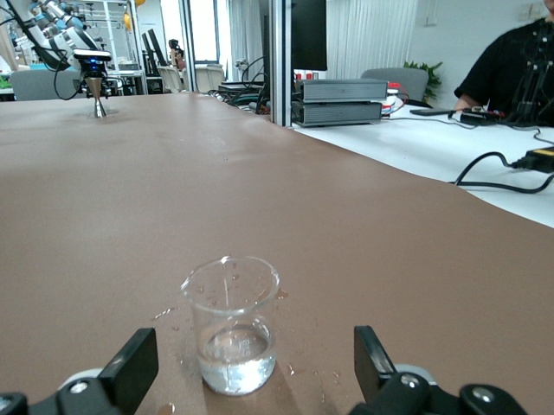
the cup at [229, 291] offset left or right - Left 2 cm
